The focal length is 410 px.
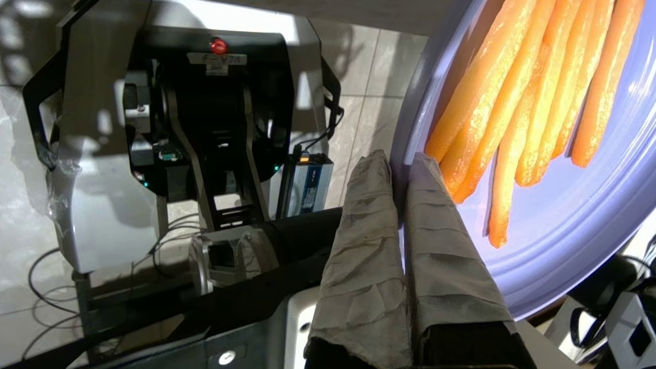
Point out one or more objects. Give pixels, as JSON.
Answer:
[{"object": "plate", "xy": [610, 210]}, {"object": "fries", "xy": [537, 85]}]

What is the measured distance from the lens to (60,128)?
2.501 feet

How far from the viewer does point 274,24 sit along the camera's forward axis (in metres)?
0.847

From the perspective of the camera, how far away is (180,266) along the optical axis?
129.7 centimetres

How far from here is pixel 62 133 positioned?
76.2cm

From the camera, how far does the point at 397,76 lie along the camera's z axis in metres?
1.295

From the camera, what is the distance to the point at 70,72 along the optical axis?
2.439 ft

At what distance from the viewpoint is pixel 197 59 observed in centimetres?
82.3

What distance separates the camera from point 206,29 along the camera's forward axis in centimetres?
79.7
